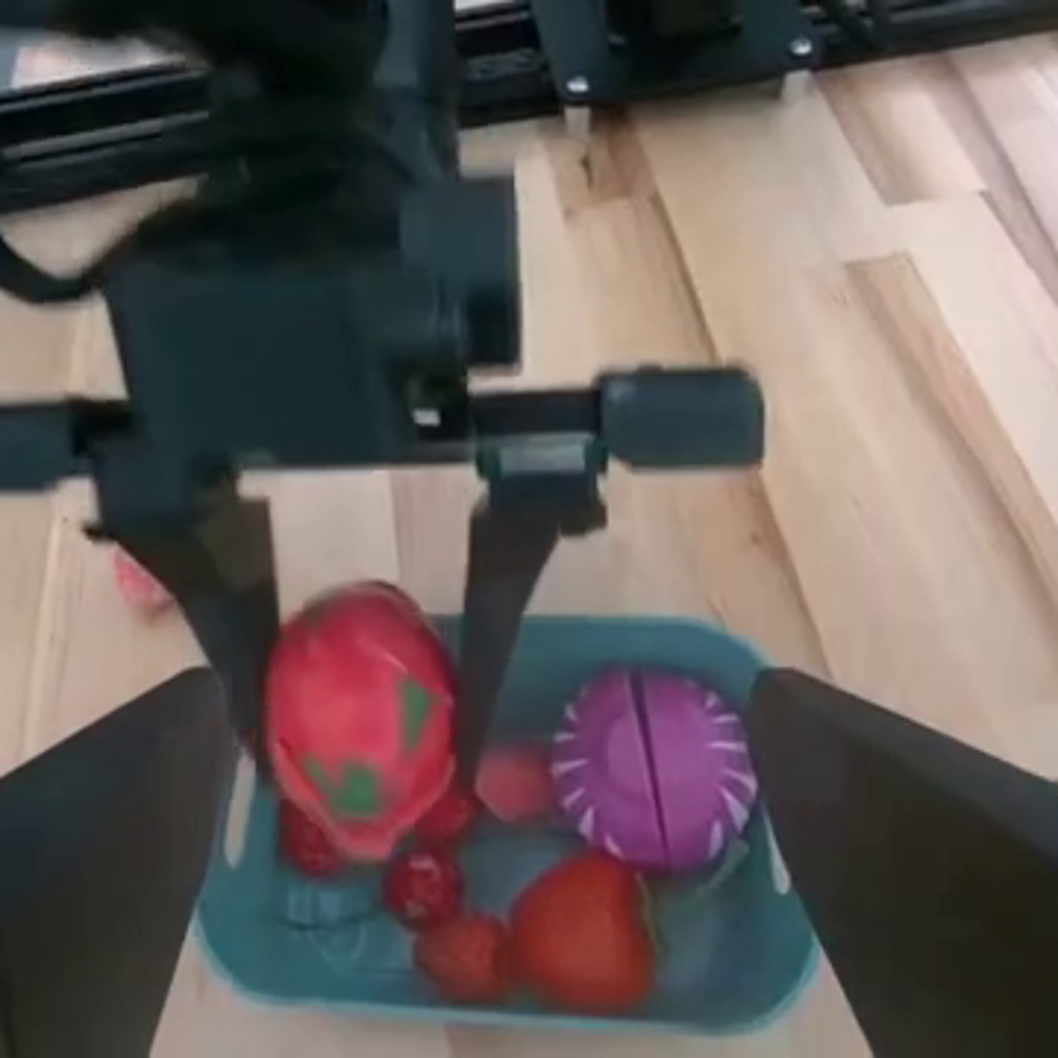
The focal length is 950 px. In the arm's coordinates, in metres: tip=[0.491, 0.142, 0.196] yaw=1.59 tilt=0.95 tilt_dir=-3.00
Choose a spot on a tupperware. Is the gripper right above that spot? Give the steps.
Tupperware: pixel (495, 956)
Where the gripper would land: (568, 955)
Gap right in the picture ≈ -0.021 m
Gap up in the picture ≈ 0.001 m
Picture right, in the arm's axes = (cos(yaw), sin(yaw)) = (cos(1.59), sin(1.59)) = (-0.019, 1.000)
Picture up, in the arm's axes = (-sin(yaw), cos(yaw)) = (-1.000, -0.019)
Move = gap right × picture right + gap up × picture up = -0.021 × (-0.019, 1.000) + 0.001 × (-1.000, -0.019) = (-0.001, -0.021) m
Target = tip + move = (0.491, 0.142) + (-0.001, -0.021) = (0.490, 0.121) m
Length of the move = √((-0.001)² + (-0.021)²) = 0.021 m
Lined up (within 0.02 m)? 0.021 ≥ 0.02, so no
